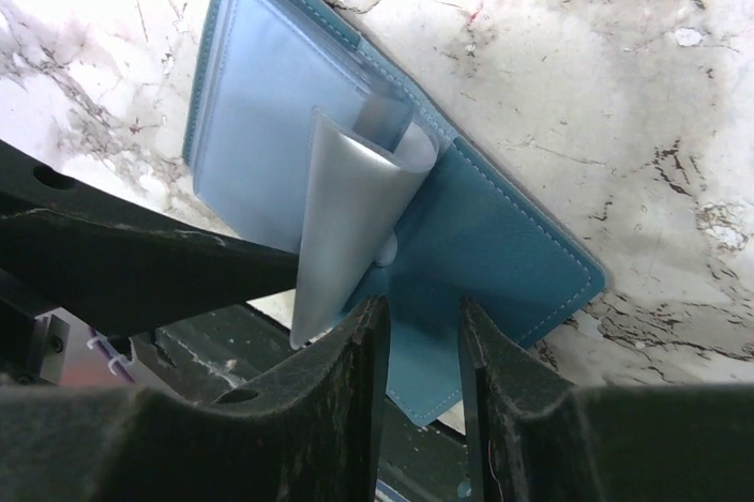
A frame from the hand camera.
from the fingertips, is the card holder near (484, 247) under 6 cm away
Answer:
Yes
